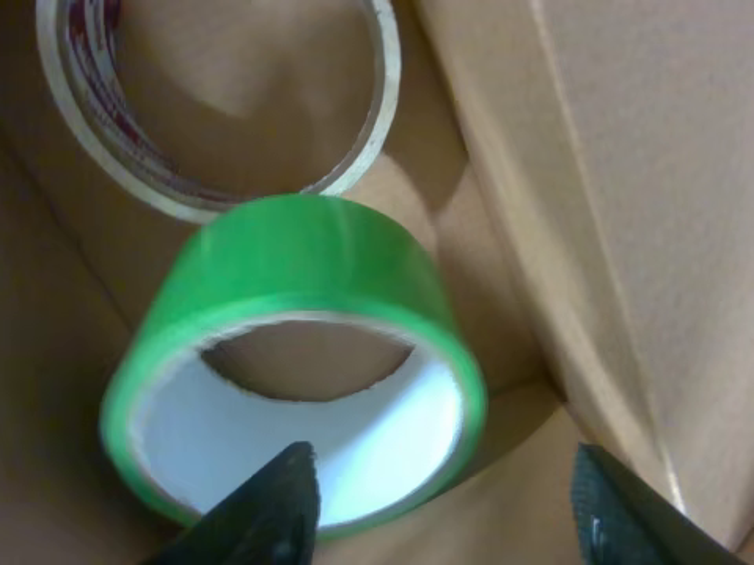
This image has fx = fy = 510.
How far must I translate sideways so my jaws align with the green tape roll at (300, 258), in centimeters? Left 3.3 centimeters.
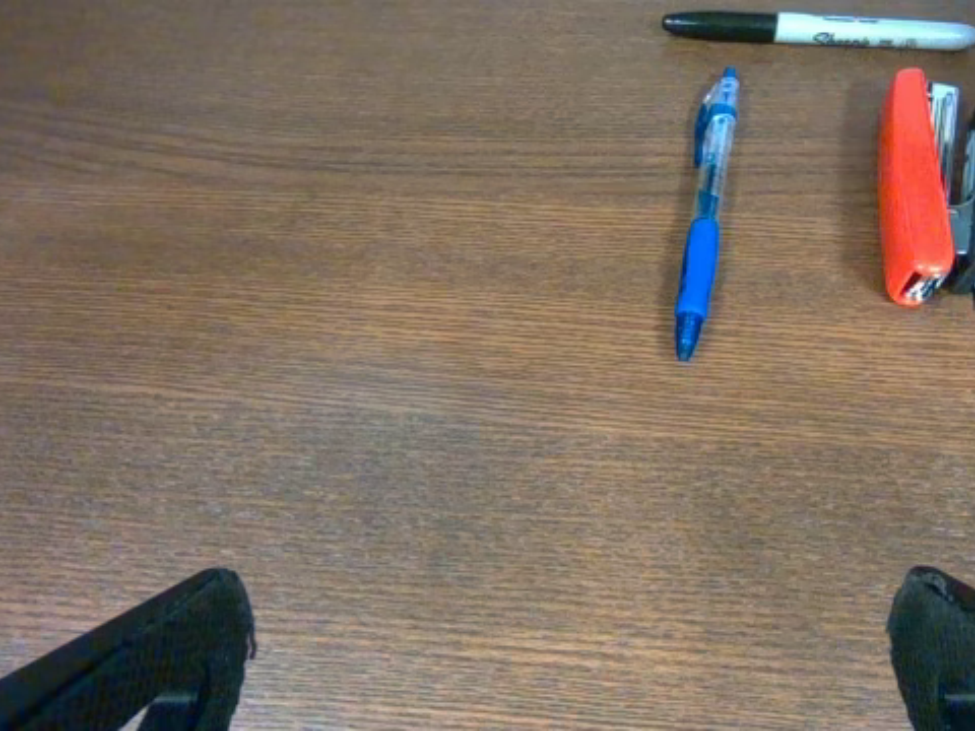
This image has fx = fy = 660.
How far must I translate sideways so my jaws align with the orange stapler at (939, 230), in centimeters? Right 12.2 centimeters.
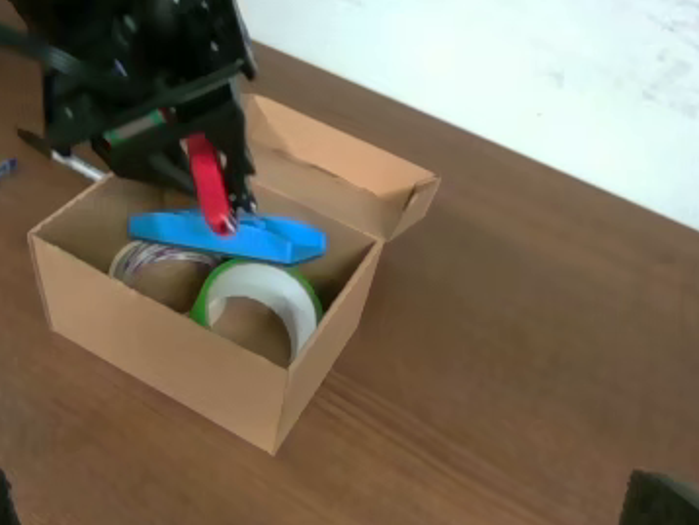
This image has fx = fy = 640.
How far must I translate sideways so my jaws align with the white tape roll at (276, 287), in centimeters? Left 3.7 centimeters.
